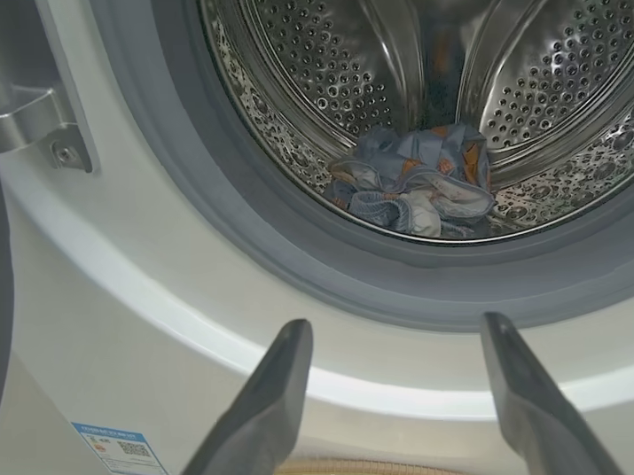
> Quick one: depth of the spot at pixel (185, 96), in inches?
Somewhere near 9.5 inches.
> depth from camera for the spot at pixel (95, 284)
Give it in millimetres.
281 millimetres from the camera.
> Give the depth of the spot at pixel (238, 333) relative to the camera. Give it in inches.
Roughly 12.1 inches.
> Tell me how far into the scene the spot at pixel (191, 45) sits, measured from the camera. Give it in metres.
The spot at pixel (191, 45) sits about 0.245 metres away.
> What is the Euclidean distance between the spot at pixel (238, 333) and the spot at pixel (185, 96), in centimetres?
~15.3 centimetres
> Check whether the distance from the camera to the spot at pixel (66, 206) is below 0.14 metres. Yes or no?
No.
